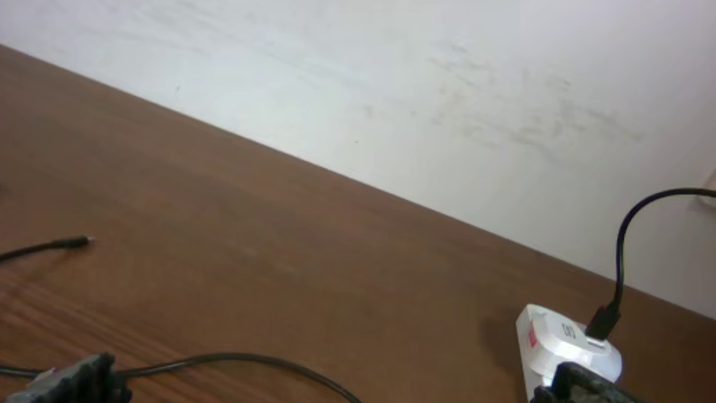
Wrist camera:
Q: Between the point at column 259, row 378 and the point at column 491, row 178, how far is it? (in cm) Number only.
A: 41.9
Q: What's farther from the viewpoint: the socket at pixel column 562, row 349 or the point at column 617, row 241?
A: point at column 617, row 241
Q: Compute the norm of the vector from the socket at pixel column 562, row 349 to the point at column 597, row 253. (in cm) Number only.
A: 32.0
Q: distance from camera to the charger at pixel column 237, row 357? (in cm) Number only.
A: 30.3
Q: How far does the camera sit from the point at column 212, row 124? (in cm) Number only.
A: 64.7
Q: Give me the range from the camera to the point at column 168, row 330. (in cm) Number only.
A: 30.4
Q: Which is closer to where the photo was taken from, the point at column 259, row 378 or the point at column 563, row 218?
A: point at column 259, row 378
